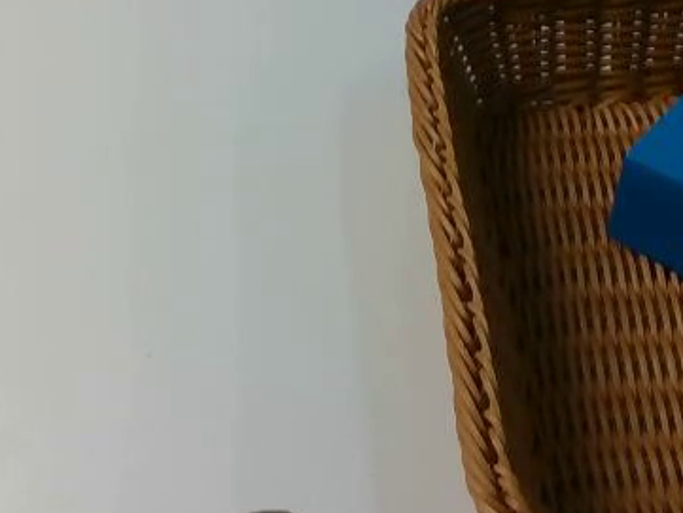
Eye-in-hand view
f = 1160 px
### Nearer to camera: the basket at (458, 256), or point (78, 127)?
The basket at (458, 256)

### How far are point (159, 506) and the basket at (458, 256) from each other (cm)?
Roughly 15.0 cm

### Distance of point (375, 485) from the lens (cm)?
Roughly 44.9 cm

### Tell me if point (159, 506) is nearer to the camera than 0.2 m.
No

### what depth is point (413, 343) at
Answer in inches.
Roughly 19.4 in

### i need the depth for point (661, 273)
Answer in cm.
Roughly 49.9 cm

